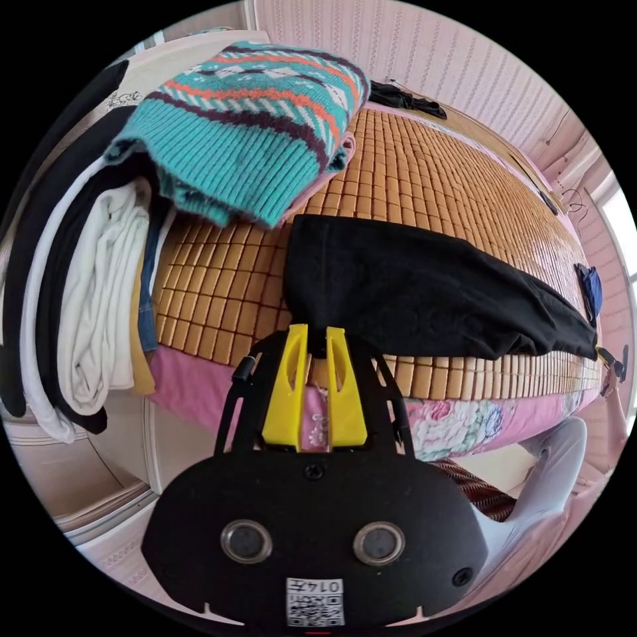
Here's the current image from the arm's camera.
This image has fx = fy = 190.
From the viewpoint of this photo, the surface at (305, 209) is 0.28 m away.
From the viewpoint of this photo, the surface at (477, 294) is 0.22 m away.
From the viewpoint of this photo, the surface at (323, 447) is 0.22 m away.
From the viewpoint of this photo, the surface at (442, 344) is 0.22 m away.
